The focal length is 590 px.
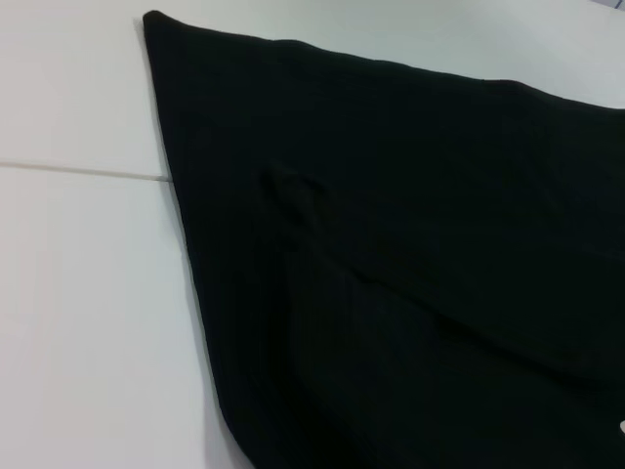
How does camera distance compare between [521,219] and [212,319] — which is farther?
[521,219]

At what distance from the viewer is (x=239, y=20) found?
0.487m

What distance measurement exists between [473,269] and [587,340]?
0.070 metres

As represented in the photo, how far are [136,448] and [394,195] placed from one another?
0.227 meters

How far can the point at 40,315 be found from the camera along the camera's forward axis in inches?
8.99

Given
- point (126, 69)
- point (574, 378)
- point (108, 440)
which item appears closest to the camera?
point (108, 440)

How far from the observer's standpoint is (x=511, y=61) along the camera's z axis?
25.40 inches

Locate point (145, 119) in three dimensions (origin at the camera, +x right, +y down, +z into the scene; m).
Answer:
(-0.092, -0.068, 0.344)

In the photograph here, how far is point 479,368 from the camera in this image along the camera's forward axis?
0.927 ft

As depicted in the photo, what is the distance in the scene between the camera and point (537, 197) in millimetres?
433

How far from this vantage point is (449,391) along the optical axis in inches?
10.42

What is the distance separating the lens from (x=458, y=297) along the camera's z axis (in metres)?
0.314

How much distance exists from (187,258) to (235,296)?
0.103 feet

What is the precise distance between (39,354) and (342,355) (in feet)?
0.379

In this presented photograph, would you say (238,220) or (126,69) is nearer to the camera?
(238,220)

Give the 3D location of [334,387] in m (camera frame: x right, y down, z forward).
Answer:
(0.011, 0.059, 0.234)

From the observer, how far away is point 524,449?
10.05 inches

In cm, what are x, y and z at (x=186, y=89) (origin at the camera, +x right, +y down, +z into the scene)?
(-7.6, -9.4, 37.8)

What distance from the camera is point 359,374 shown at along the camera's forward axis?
0.244 m

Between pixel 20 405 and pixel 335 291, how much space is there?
133 mm

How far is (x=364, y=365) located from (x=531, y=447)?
0.266 feet

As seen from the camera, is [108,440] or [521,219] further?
[521,219]

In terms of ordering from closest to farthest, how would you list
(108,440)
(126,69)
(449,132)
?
1. (108,440)
2. (126,69)
3. (449,132)
